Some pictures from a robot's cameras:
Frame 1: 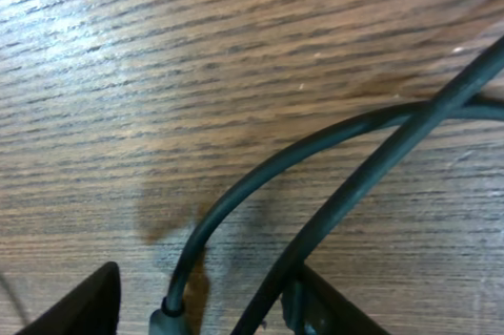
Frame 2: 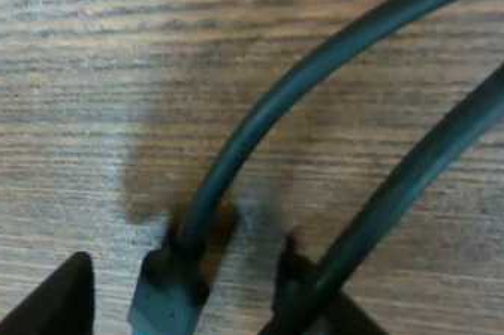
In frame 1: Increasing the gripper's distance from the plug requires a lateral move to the right.
